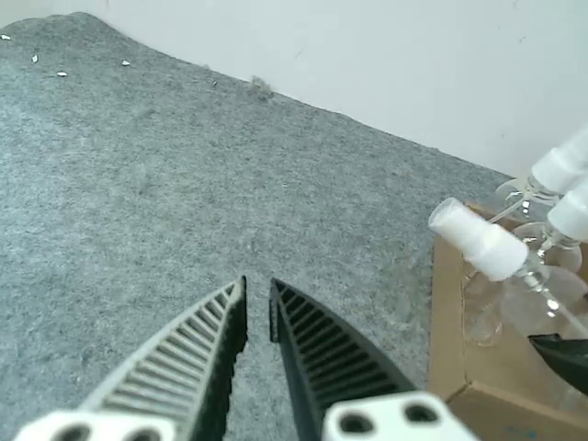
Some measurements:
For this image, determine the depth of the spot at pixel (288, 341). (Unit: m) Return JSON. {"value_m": 0.103}
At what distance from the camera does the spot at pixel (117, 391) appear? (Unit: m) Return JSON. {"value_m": 0.084}
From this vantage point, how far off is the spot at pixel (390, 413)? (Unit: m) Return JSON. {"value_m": 0.069}
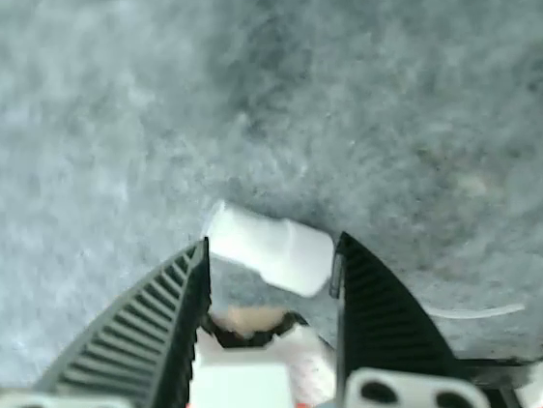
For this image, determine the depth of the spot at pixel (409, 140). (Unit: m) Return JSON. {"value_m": 0.122}
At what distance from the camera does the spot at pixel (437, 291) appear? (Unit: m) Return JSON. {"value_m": 0.190}
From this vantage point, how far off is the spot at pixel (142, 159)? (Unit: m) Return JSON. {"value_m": 0.129}
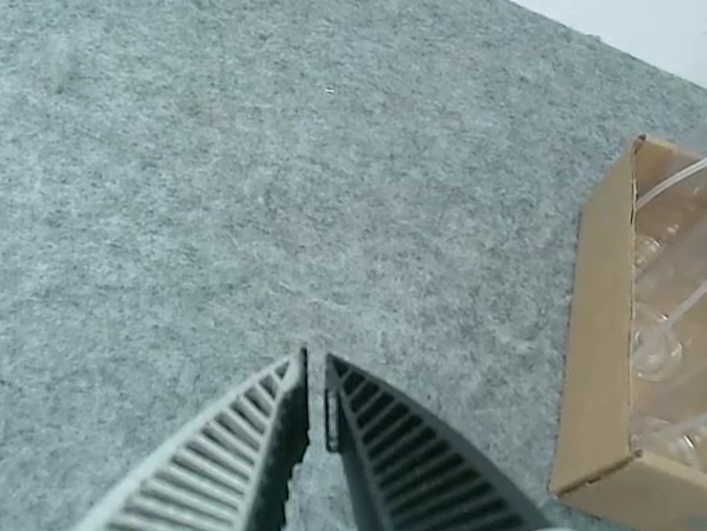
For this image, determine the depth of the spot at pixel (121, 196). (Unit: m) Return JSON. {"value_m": 0.272}
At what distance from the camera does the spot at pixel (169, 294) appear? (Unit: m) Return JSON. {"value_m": 0.258}
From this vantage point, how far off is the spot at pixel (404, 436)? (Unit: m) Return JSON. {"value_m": 0.109}
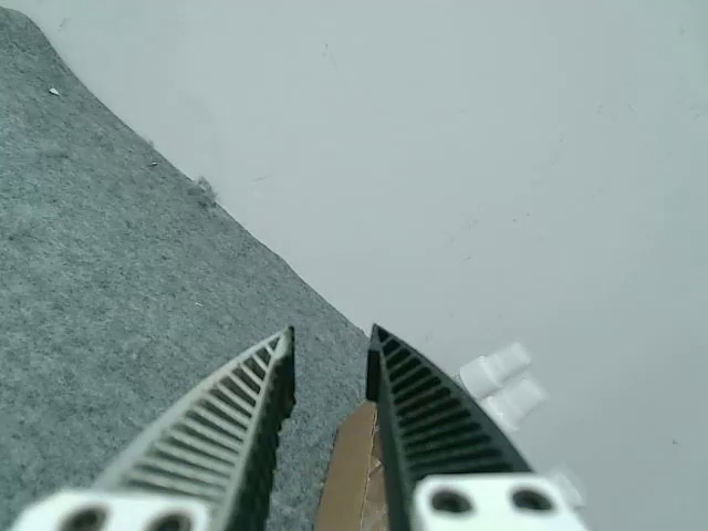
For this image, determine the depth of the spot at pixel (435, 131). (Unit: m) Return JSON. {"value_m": 0.428}
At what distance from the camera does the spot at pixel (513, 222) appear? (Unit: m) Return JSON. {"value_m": 0.443}
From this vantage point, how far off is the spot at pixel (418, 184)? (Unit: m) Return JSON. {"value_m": 0.447}
